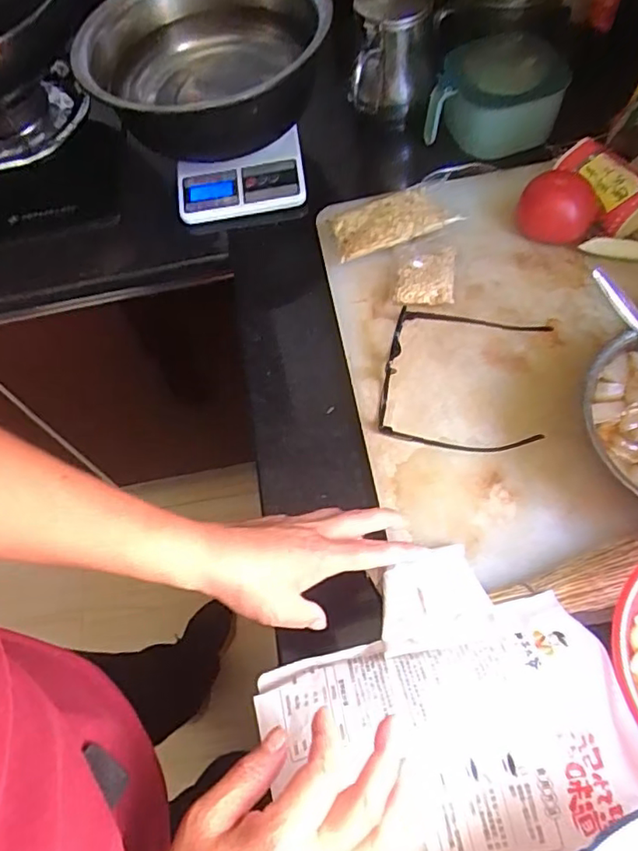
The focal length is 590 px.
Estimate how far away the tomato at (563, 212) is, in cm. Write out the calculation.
Endpoints: (515, 211), (600, 210)
Actual size ~ 8.8 cm
Size in pixels = sqrt((600 - 515)**2 + (211 - 210)**2) = 85 px
Depth = focal length * actual size / size in pixels = 590 * 8.8 / 85 = 61.1 cm
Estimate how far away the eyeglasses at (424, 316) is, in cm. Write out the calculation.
Endpoints: (377, 412), (544, 435)
Actual size ~ 15.9 cm
Size in pixels = sqrt((544 - 377)**2 + (435 - 412)**2) = 169 px
Depth = focal length * actual size / size in pixels = 590 * 15.9 / 169 = 55.5 cm
